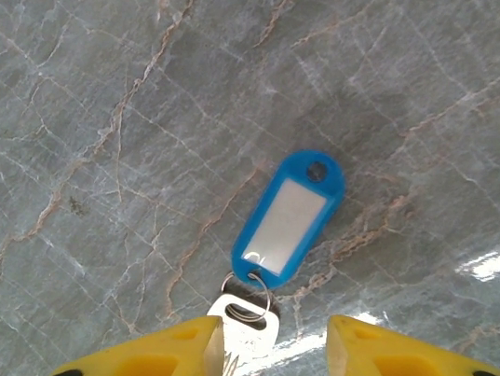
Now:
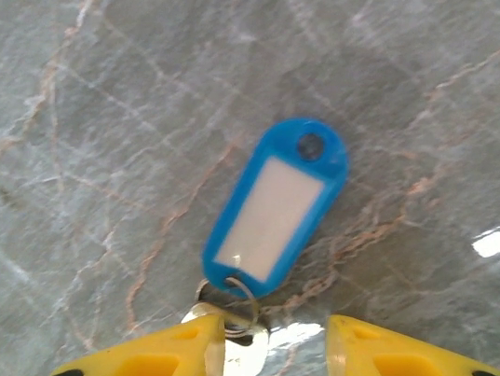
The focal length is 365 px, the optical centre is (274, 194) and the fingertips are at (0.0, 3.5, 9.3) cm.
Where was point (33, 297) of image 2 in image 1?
[89, 287]
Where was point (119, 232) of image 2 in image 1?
[164, 235]
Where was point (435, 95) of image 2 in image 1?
[408, 135]
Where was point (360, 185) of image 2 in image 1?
[354, 200]
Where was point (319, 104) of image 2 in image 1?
[324, 140]
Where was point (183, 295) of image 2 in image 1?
[213, 287]
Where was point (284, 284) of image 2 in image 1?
[294, 277]
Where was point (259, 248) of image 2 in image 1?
[275, 249]
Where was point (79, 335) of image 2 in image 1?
[124, 320]
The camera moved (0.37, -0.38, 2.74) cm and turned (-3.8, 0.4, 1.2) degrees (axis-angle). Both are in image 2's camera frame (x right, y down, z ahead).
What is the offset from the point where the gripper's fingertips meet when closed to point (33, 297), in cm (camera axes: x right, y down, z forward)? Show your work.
Same point in image 1: (89, 287)
Lens distortion: small
Without the rotation = (89, 287) rotated by (3.8, -0.4, -1.2) degrees = (90, 266)
Shift in x = 90 - 33 = 57 px
Pixels from centre = 90 - 274 = -184 px
Depth = (focal length * move right - pixels from centre * move ahead) / shift = (365 * 0.37 - (-184) * 2.74) / 57 = (135.05 - (-504.16)) / 57 = 639.21 / 57 = 11.2 cm
Right of the camera = (x - centre x) * depth / focal length = (33 - 274) * 11.2 / 365 = -7.4 cm
Down from the camera = (y - centre y) * depth / focal length = (297 - 194) * 11.2 / 365 = 3.2 cm
Offset = (right, down, depth) - fingertips = (-7.4, 3.2, 11.2) - (0.0, 3.5, 9.3) = (-7.4, -0.3, 1.9) cm
Would the fingertips close on that exact spot? no
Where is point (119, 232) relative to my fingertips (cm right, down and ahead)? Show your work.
Same point in image 1: (164, 235)
Lens distortion: small
Without the rotation = (164, 235) rotated by (3.8, -0.4, -1.2) degrees = (162, 213)
Shift in x = 162 - 119 = 43 px
Pixels from centre = 162 - 274 = -112 px
Depth = (focal length * move right - pixels from centre * move ahead) / shift = (365 * 0.37 - (-112) * 2.74) / 43 = (135.05 - (-306.88)) / 43 = 441.93 / 43 = 10.3 cm
Right of the camera = (x - centre x) * depth / focal length = (119 - 274) * 10.3 / 365 = -4.4 cm
Down from the camera = (y - centre y) * depth / focal length = (232 - 194) * 10.3 / 365 = 1.1 cm
Offset = (right, down, depth) - fingertips = (-4.4, 1.1, 10.3) - (0.0, 3.5, 9.3) = (-4.4, -2.4, 1.0) cm
Would the fingertips close on that exact spot? no
